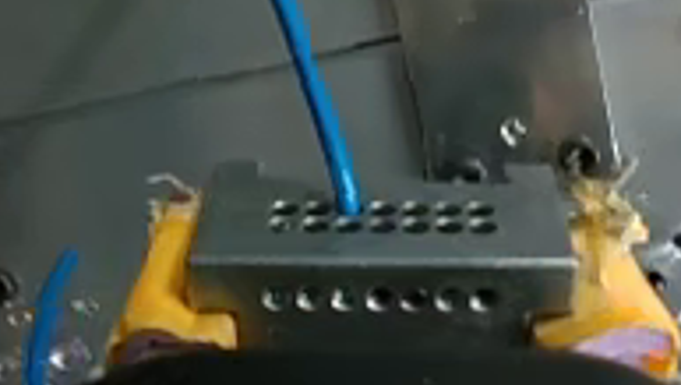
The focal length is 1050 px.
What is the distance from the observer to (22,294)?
1.029ft

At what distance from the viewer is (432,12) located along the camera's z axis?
280mm

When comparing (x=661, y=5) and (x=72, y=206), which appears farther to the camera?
(x=72, y=206)

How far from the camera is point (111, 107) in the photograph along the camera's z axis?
30.0 centimetres

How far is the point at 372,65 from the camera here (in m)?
0.288

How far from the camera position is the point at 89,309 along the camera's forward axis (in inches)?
12.27

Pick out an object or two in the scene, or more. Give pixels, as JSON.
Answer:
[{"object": "connector", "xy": [375, 252]}]

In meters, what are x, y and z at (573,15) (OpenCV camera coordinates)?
(0.061, -0.046, 0.274)

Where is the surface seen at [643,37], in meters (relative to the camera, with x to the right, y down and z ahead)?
(0.080, -0.041, 0.277)

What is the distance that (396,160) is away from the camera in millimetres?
292

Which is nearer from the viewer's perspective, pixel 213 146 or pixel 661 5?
pixel 661 5

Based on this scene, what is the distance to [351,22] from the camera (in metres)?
0.287

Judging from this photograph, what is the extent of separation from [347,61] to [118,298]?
96mm

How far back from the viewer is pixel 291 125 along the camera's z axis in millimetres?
294

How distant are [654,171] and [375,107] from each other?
78 mm

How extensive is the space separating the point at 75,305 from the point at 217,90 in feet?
0.252

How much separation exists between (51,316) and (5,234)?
0.027 metres
